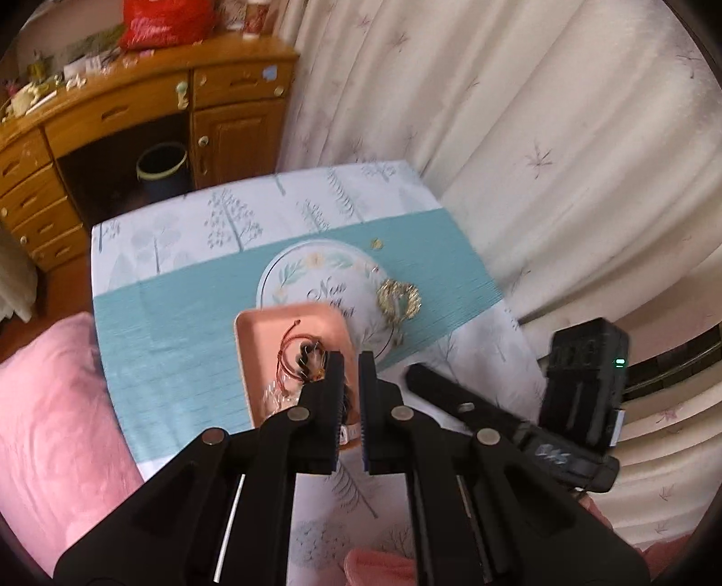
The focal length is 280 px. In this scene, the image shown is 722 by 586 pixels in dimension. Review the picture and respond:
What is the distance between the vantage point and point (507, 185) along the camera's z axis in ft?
1.626

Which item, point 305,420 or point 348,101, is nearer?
point 305,420

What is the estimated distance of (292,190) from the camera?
0.484 meters

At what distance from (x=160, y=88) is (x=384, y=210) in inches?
31.17

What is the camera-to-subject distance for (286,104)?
88.5cm

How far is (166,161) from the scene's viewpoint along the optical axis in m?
0.910

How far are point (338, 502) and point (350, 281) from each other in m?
0.338

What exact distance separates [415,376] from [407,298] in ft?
1.040

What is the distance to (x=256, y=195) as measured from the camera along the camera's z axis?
45.2cm

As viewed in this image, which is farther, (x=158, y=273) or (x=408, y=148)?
(x=408, y=148)

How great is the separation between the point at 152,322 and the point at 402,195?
538 mm

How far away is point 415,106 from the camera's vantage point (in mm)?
584

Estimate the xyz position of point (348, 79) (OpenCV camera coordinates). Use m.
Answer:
(-0.033, -0.652, 0.672)

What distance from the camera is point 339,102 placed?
0.754m

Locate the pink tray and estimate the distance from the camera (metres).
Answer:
(252, 334), 0.351 metres

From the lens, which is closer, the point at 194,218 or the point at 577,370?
the point at 577,370

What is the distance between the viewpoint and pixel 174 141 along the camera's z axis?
85.7 centimetres

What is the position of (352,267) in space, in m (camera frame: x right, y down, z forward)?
(-0.014, -0.042, 0.456)
